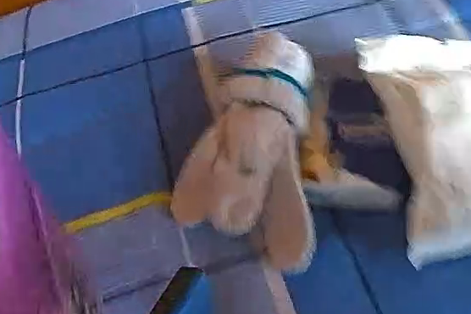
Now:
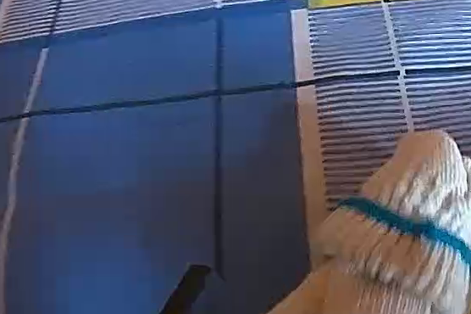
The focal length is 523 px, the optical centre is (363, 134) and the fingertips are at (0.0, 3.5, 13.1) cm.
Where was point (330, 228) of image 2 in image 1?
[224, 90]
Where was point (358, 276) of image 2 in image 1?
[241, 104]
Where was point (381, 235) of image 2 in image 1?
[249, 82]
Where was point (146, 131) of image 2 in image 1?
[103, 88]
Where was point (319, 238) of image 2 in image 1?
[219, 100]
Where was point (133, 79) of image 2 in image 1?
[89, 64]
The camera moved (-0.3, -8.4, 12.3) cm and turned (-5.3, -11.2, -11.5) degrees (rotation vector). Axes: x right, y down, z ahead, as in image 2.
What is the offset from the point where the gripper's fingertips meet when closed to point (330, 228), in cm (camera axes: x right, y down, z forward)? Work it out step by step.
Same point in image 1: (224, 90)
Lens distortion: small
Without the rotation = (224, 90) rotated by (5.3, 11.2, 11.5) degrees = (344, 27)
Shift in y = 27 - 228 = -201 px
Pixels from centre = 27 - 134 = -107 px
Depth = (focal length * move down - pixels from centre * move ahead) / shift = (523 * (-8.4) - (-107) * 12.3) / (-201) = (-4393.2 - (-1316.1)) / (-201) = -3077.1 / (-201) = 15.3 cm
Right of the camera = (x - centre x) * depth / focal length = (330 - 363) * 15.3 / 523 = -1.0 cm
Down from the camera = (y - centre y) * depth / focal length = (228 - 134) * 15.3 / 523 = 2.7 cm
Offset = (right, down, depth) - fingertips = (-1.0, 2.7, 15.3) - (0.0, 3.5, 13.1) = (-1.0, -0.8, 2.2) cm
Between the fingers? no
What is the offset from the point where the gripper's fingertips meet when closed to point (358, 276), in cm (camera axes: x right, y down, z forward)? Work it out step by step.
Same point in image 1: (241, 104)
Lens distortion: small
Without the rotation = (241, 104) rotated by (5.3, 11.2, 11.5) degrees = (357, 43)
Shift in y = 43 - 276 = -233 px
Pixels from centre = 43 - 134 = -91 px
Depth = (focal length * move down - pixels from centre * move ahead) / shift = (523 * (-8.4) - (-91) * 12.3) / (-233) = (-4393.2 - (-1119.3)) / (-233) = -3273.9 / (-233) = 14.1 cm
Right of the camera = (x - centre x) * depth / focal length = (358 - 363) * 14.1 / 523 = -0.1 cm
Down from the camera = (y - centre y) * depth / focal length = (276 - 134) * 14.1 / 523 = 3.8 cm
Offset = (right, down, depth) - fingertips = (-0.1, 3.8, 14.1) - (0.0, 3.5, 13.1) = (-0.1, 0.3, 1.0) cm
Between the fingers? maybe
